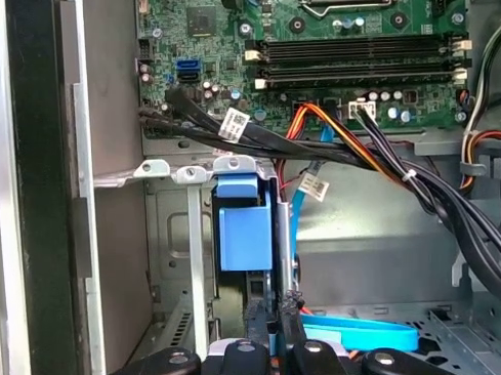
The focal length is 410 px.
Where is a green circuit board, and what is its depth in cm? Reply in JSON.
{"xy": [183, 22], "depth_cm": 30.3}
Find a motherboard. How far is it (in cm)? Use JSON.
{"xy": [270, 11], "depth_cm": 30.0}
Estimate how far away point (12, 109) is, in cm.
15.0
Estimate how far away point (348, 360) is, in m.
0.110
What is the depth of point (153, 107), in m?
0.305
